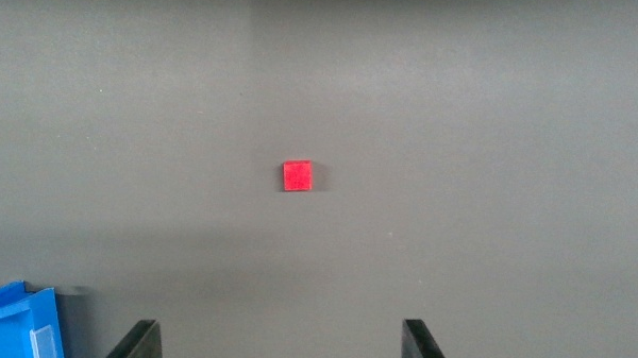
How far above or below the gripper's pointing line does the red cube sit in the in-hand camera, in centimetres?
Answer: The gripper-frame vertical offset from the gripper line to the red cube comes out to 4.0 centimetres up.
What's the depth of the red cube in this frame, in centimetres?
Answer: Relative to the camera, the red cube sits at a depth of 56.6 centimetres.
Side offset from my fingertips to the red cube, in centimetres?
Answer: The arm's lateral step to align the jaws with the red cube is 0.9 centimetres to the right.
